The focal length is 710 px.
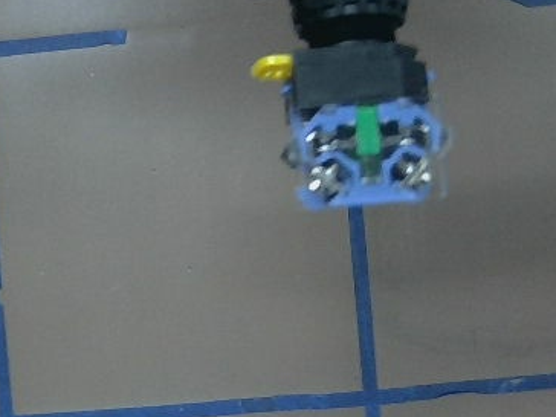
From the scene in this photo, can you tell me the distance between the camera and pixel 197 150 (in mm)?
455

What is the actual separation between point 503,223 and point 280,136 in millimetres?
152

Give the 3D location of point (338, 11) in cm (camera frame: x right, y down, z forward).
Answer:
(2.0, -6.6, 24.2)

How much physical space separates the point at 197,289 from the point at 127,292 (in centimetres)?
4.6

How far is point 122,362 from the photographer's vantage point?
457 mm

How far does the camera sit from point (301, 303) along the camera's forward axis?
0.462 metres

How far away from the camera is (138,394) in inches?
18.06

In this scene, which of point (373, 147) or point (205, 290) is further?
point (205, 290)

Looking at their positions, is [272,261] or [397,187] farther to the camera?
[272,261]

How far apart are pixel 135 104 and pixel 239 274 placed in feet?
0.422

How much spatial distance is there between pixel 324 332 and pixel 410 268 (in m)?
0.068

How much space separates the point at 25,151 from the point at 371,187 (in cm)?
28.8

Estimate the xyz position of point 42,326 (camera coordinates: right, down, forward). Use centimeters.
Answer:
(-15.4, 7.7, 45.4)

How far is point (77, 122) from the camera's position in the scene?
450mm

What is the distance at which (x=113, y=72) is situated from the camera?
0.450 m

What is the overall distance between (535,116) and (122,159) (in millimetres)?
263

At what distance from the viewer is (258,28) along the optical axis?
17.88 inches

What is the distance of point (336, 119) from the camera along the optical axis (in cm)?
23.5

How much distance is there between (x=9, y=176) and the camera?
44.9 centimetres

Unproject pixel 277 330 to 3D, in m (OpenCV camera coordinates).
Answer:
(-0.001, 0.079, 0.462)
